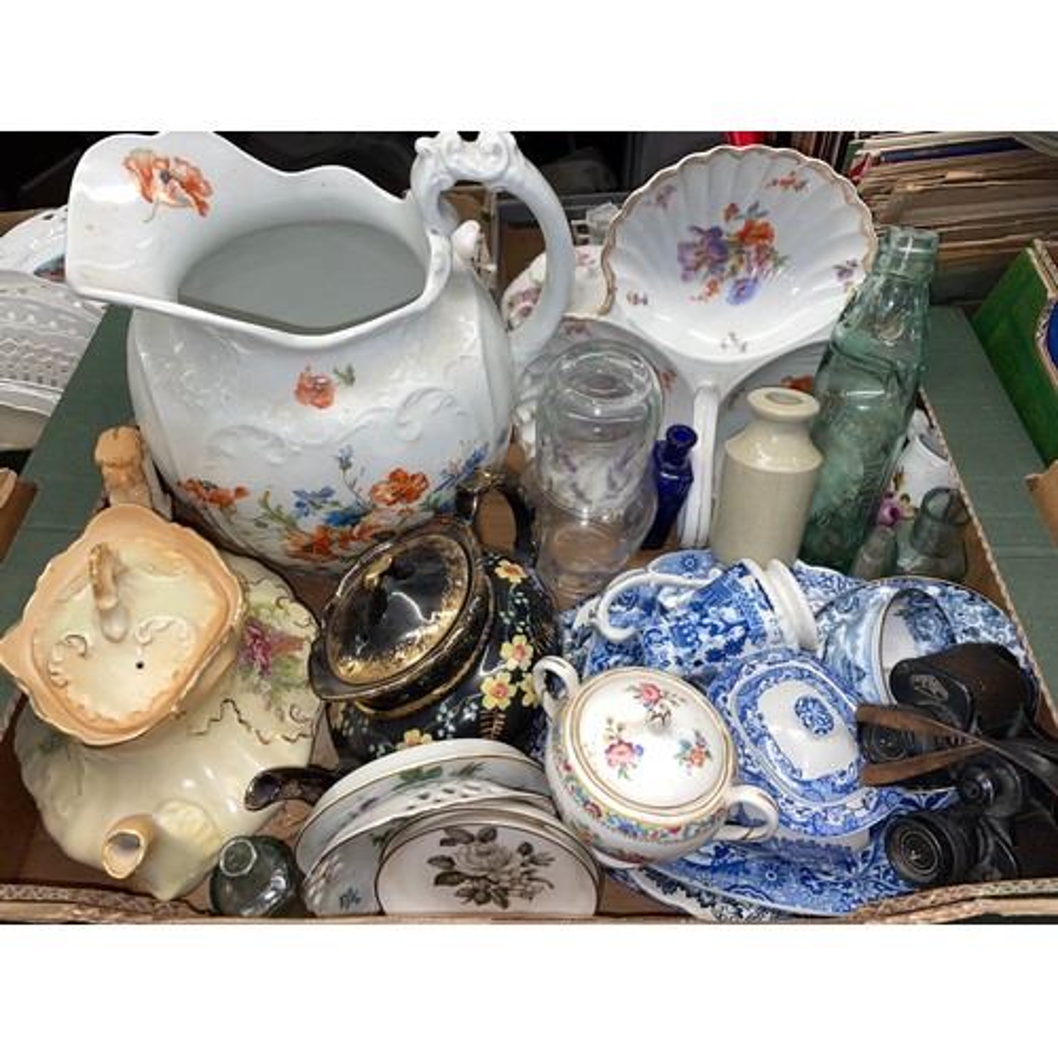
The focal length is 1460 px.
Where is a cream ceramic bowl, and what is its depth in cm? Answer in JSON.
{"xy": [644, 764], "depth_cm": 72.2}
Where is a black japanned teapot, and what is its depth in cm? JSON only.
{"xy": [430, 642], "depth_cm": 74.1}
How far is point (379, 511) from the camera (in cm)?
80.0
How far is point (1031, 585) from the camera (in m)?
0.81
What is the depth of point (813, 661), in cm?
82.0
